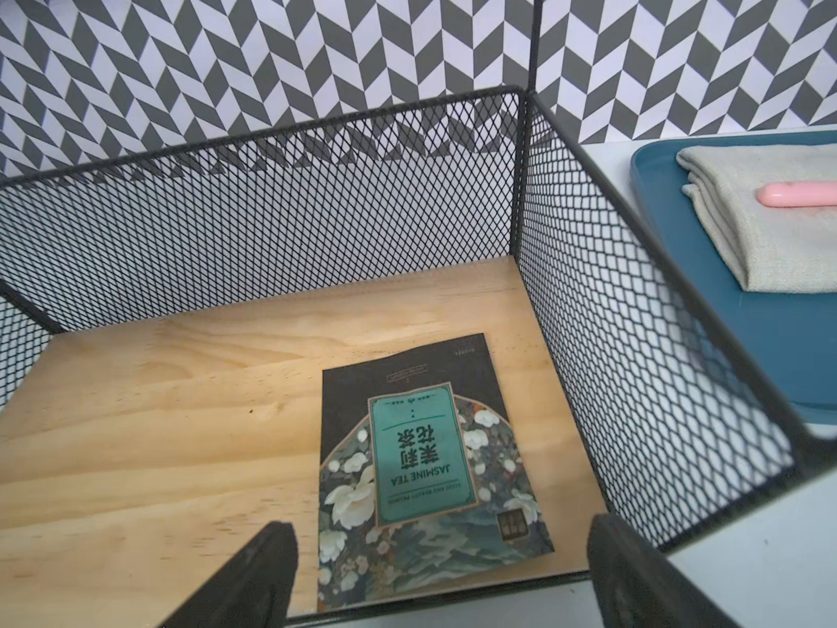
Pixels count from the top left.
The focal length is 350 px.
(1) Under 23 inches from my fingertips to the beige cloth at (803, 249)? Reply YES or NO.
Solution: YES
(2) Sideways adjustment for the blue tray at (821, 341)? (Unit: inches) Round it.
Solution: right 8 inches
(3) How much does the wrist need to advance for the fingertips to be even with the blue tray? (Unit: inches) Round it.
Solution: 3 inches
